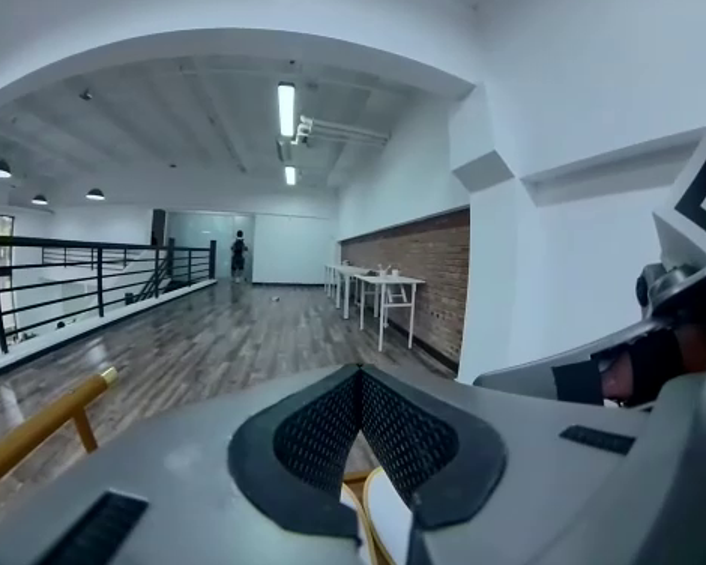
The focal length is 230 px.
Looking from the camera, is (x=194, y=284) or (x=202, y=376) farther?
(x=194, y=284)

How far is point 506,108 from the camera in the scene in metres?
0.997

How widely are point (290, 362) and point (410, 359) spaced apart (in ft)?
3.682

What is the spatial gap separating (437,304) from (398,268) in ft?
3.143

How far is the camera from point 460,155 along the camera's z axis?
1271 millimetres

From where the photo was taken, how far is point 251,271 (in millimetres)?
5519

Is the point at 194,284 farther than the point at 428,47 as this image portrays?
Yes

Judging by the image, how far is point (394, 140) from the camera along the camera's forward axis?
2.733 meters

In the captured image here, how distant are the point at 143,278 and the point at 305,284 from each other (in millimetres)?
3664

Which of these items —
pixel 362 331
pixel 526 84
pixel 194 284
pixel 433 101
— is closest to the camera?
pixel 526 84

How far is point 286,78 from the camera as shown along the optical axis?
6.917 feet

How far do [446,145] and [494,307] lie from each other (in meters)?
1.462

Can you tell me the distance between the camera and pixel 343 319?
136.17 inches

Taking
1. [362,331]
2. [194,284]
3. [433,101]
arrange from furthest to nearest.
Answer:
[194,284], [362,331], [433,101]

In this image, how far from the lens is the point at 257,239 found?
5359 millimetres

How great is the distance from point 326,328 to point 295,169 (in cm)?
347.6

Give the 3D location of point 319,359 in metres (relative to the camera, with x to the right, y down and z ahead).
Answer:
(-0.314, 0.729, 2.097)

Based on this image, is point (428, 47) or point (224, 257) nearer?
point (428, 47)

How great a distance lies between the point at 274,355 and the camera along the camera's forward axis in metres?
2.114

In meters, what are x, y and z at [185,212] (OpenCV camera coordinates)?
(-4.231, -1.659, 4.800)

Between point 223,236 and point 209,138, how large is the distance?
7.715ft

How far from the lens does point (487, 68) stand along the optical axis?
1035 millimetres

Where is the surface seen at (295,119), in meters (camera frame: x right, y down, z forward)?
(-0.811, -2.226, 2.610)
